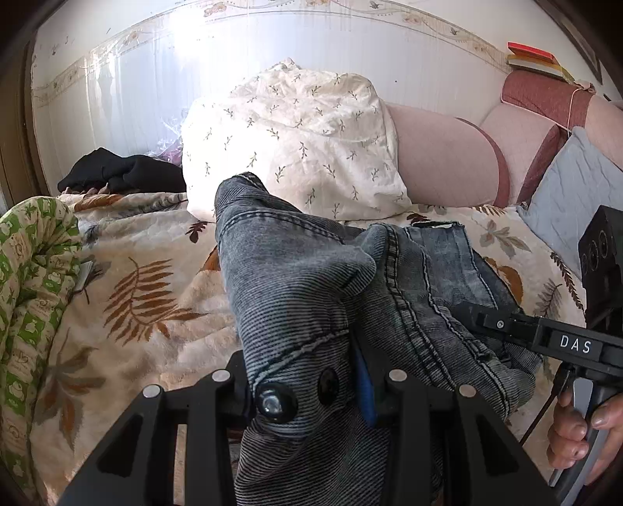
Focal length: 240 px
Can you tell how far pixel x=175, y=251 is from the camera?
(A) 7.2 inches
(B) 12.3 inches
B
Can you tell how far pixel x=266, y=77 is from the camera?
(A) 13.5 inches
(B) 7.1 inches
A
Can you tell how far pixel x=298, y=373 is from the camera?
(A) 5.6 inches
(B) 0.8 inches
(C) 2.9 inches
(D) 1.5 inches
C
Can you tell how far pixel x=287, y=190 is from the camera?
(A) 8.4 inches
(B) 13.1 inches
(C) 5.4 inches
B
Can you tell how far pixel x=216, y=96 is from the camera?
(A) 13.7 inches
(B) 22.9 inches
A
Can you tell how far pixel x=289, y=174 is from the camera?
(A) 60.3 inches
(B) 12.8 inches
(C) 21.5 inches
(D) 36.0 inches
B
